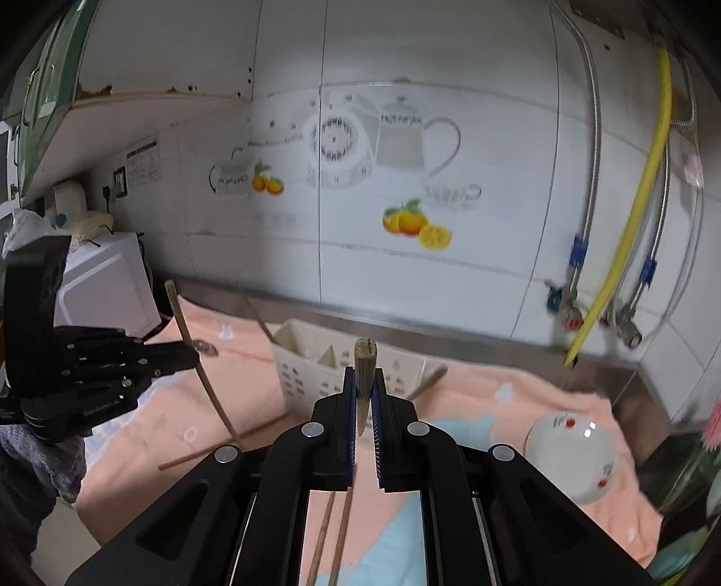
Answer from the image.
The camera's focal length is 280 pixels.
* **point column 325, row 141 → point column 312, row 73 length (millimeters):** 117
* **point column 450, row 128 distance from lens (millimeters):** 290
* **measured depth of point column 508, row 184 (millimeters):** 302
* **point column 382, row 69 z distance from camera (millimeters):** 270
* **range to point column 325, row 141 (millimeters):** 345
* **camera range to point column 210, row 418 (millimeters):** 376
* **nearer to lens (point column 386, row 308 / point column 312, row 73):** point column 312, row 73
